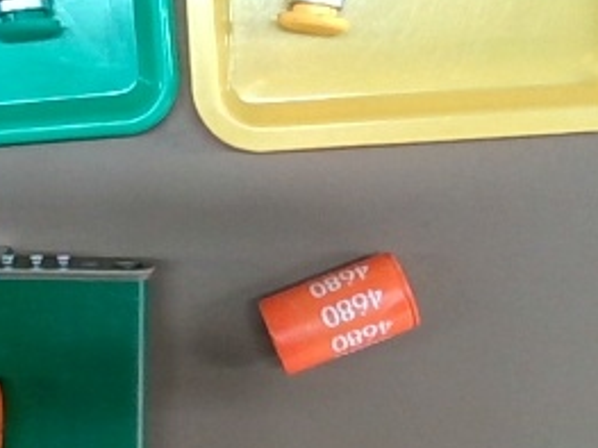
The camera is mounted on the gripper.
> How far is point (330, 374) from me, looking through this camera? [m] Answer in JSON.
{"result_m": 0.541}
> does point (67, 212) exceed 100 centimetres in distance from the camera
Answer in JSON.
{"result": false}
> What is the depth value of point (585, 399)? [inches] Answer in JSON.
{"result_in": 22.4}
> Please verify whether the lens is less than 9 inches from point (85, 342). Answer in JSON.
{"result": false}
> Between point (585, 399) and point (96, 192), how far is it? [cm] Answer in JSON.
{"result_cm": 32.4}
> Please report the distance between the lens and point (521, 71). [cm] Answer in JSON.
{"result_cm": 52.5}
